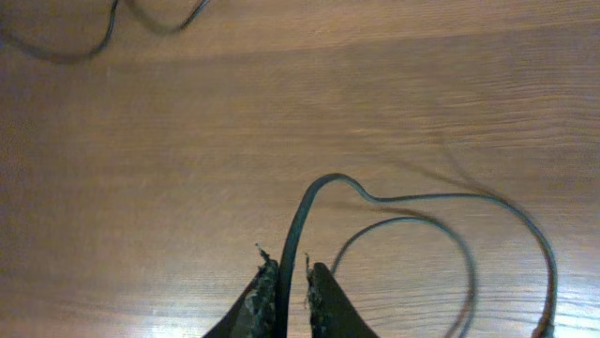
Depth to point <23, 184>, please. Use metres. 0.337 m
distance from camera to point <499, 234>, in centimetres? 27.7 cm
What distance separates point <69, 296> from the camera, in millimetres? 332 mm
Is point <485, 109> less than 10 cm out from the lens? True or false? False
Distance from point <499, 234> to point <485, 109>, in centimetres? 11.5 cm
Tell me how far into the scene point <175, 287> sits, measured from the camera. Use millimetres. 317 mm
